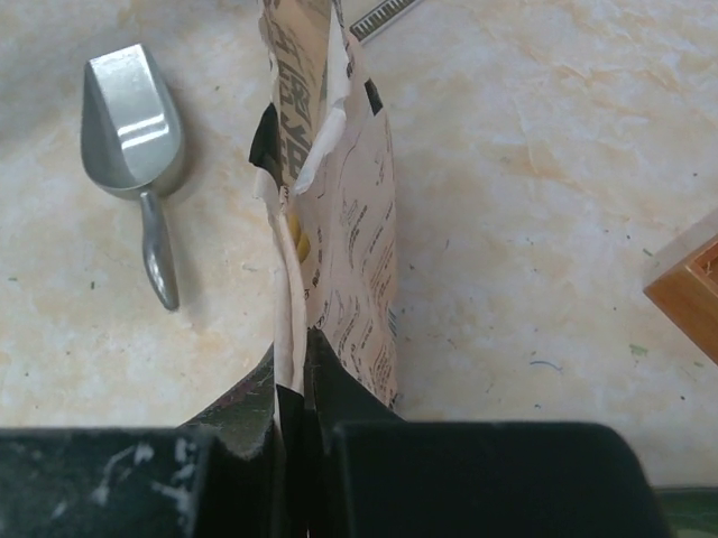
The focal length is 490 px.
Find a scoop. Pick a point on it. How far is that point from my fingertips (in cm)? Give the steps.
Where the fingertips would meet: at (303, 339), depth ~ 14.9 cm
Scoop: at (132, 137), depth ~ 41.4 cm
Ahead = object depth - fingertip depth = 41.4 - 14.9 = 26.5 cm
Right of the fingertips ~ -15.4 cm
Down from the fingertips ~ -13.6 cm
Total distance = sqrt(ahead**2 + right**2 + down**2) = sqrt(26.5**2 + (-15.4)**2 + (-13.6)**2) = 33.5 cm
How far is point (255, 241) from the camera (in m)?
0.37
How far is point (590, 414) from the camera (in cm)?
30.2
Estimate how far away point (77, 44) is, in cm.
46.5
